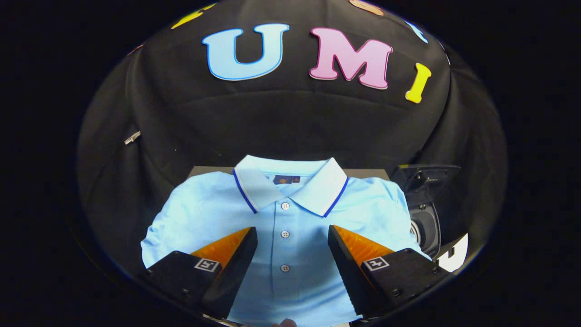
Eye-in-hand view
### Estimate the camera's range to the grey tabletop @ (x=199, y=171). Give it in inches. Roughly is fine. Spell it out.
ten inches

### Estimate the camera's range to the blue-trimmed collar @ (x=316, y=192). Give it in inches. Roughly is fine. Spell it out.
seven inches

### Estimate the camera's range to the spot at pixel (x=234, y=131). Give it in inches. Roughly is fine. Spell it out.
twenty-four inches

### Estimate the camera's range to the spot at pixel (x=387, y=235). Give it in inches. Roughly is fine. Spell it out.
five inches

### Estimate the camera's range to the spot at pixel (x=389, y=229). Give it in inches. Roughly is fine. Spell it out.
six inches

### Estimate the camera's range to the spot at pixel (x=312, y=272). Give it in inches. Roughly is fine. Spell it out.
four inches

